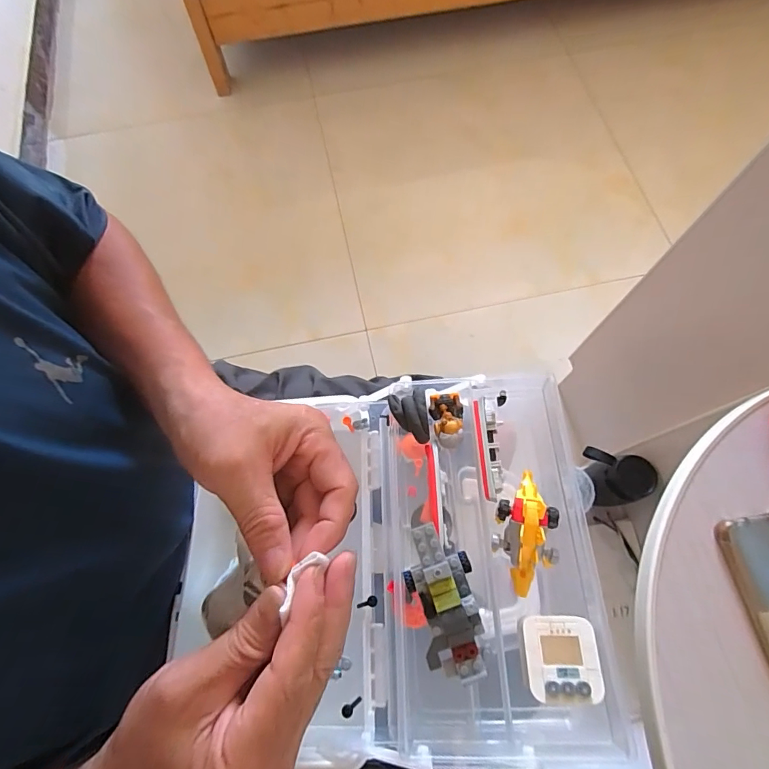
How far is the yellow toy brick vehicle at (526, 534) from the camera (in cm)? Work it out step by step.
Endpoints: (529, 470), (522, 597)
Real span ≈ 8.0 cm
Apparent span = √((529 − 522)² + (597 − 470)²) = 127 px
Focal length ≈ 430 px
Depth = focal length × real span ÷ apparent span = 430 × 8.0 ÷ 127 = 27.1 cm
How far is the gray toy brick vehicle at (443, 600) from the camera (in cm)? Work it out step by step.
Endpoints: (431, 522), (460, 680)
Real span ≈ 9.9 cm
Apparent span = √((460 − 431)² + (680 − 522)²) = 161 px
Depth = focal length × real span ÷ apparent span = 430 × 9.9 ÷ 161 = 26.4 cm
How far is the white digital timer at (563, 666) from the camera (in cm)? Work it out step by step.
Endpoints: (563, 615), (563, 705)
Real span ≈ 5.1 cm
Apparent span = 705 − 615 = 90 px
Depth = focal length × real span ÷ apparent span = 430 × 5.1 ÷ 90 = 24.4 cm
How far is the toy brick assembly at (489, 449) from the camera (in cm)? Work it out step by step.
Endpoints: (483, 397), (495, 502)
Real span ≈ 7.6 cm
Apparent span = √((495 − 483)² + (502 − 397)²) = 106 px
Depth = focal length × real span ÷ apparent span = 430 × 7.6 ÷ 106 = 30.8 cm
